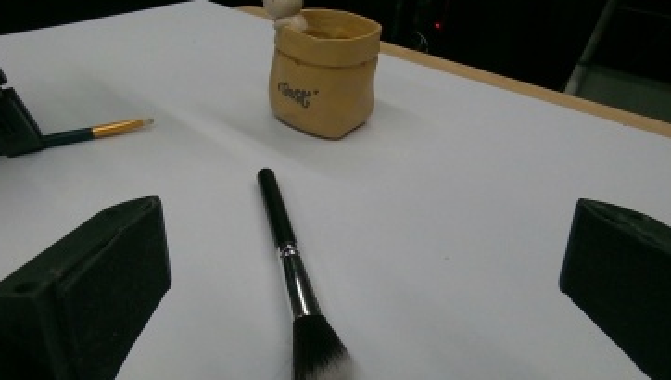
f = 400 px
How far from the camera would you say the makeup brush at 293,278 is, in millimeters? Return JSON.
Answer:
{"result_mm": 187}
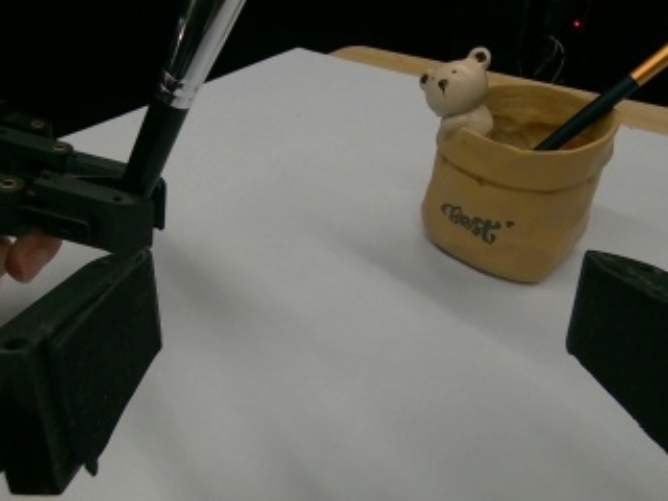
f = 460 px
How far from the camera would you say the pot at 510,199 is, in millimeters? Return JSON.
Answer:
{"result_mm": 204}
